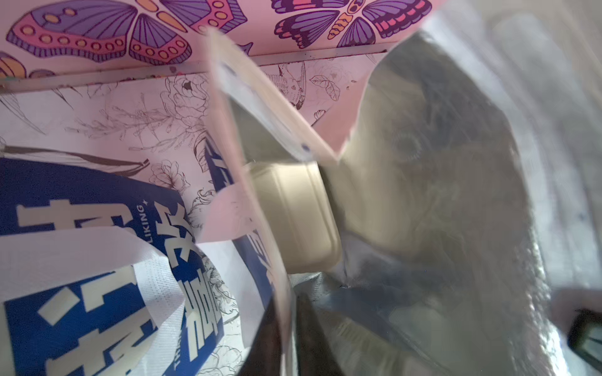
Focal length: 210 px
Depth check: which is nearer the camera, pixel column 338, row 53 or pixel column 104, row 347? Answer in JSON. -> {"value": "pixel column 104, row 347"}
Depth check: which is nearer the camera, pixel column 354, row 39 or pixel column 138, row 134? Answer in JSON. -> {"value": "pixel column 138, row 134"}
Depth check: which is nearer the camera, pixel column 97, row 195 or pixel column 122, row 159? Answer in JSON. -> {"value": "pixel column 97, row 195"}
What is the distance between the camera and pixel column 355, row 46, in inches? Answer in JSON. -> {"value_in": 18.0}
How far are pixel column 354, row 39 and pixel column 122, row 159 from each other, in inches? Answer in JSON. -> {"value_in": 18.6}
how far is it pixel column 355, row 46 to pixel column 138, row 134
Give it in inches. Answer in JSON. -> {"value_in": 17.6}
